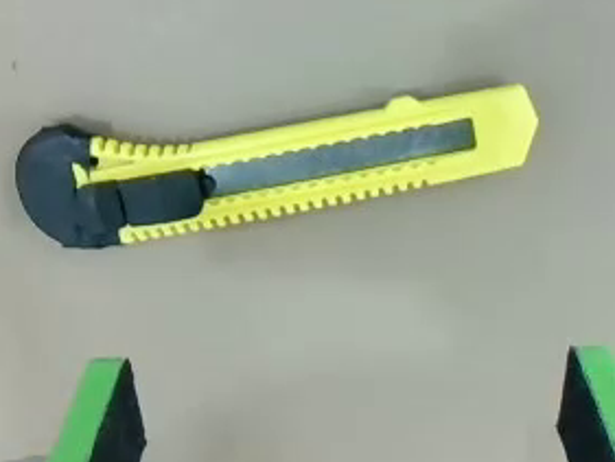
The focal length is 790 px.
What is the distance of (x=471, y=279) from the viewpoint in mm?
234

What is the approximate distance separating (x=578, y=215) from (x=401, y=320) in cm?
6.2

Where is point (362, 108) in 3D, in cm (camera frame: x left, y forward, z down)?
(-1.5, 21.7, -3.4)

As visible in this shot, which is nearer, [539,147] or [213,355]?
[539,147]

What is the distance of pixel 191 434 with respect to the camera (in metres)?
0.259

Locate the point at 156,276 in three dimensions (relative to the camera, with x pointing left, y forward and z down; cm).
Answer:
(4.6, 23.9, 1.4)

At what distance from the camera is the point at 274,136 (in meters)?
0.213

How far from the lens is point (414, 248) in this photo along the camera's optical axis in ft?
0.758

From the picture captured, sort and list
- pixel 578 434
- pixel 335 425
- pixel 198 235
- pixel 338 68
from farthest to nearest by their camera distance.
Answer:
pixel 335 425 → pixel 198 235 → pixel 338 68 → pixel 578 434

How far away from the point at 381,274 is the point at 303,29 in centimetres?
7.5

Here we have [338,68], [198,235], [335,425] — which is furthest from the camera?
[335,425]

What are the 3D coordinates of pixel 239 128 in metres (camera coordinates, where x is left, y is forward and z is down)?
(0.019, 0.221, -0.029)

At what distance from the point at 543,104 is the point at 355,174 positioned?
5.7cm

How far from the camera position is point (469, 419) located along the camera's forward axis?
0.828 feet

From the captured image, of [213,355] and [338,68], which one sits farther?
[213,355]

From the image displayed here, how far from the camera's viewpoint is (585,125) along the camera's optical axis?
0.216m

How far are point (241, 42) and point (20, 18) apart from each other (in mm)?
65

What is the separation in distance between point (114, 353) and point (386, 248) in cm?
9.3

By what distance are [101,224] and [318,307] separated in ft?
0.226

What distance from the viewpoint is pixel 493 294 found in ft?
0.773

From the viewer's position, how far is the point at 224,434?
0.259 meters

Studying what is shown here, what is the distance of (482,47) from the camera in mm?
209

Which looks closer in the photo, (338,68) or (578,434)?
(578,434)
